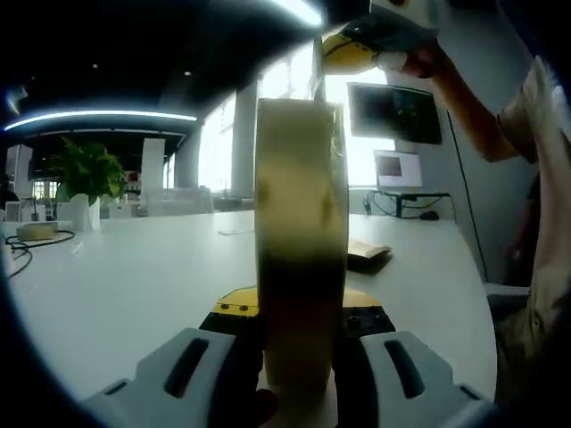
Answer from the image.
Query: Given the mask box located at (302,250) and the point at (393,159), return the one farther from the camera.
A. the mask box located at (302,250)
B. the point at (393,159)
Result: B
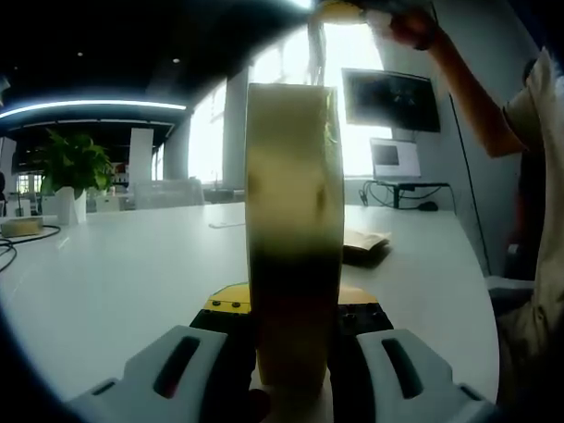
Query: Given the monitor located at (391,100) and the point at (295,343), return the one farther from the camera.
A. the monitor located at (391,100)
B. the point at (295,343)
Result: A
